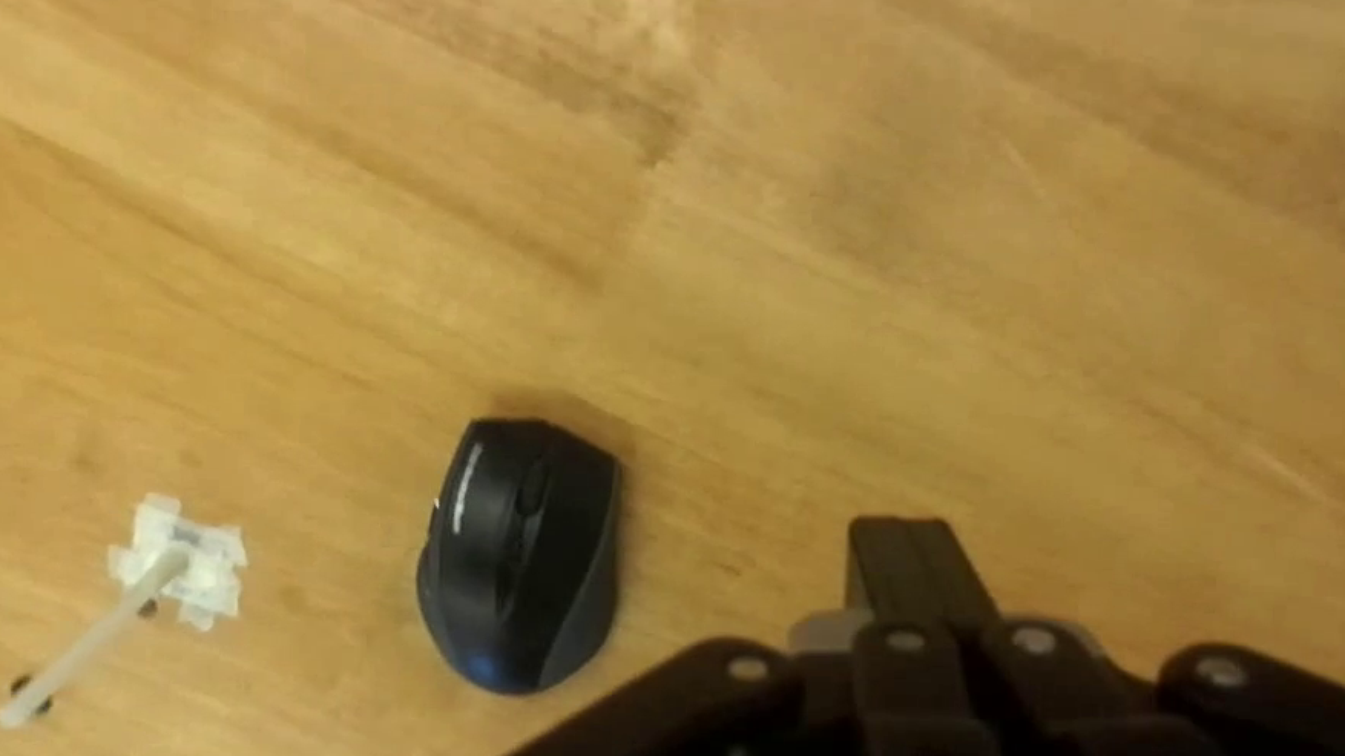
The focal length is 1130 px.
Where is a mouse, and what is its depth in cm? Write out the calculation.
Location: (519, 557)
Edge pixels: (514, 695), (523, 419)
Span in pixels = sqrt((523 - 514)^2 + (695 - 419)^2) = 276 px
Real span ≈ 10.1 cm
Depth = focal length * real span / span in pixels = 1130 * 10.1 / 276 = 41.4 cm
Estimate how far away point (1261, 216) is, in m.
0.38
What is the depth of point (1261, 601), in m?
0.42
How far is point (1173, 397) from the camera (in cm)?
39.4
